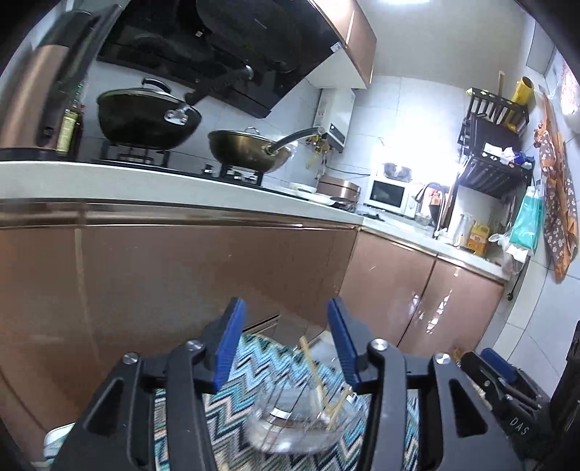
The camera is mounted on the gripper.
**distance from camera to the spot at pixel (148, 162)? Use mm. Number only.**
487

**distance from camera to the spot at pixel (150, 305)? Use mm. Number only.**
333

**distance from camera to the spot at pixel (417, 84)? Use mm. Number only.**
1279

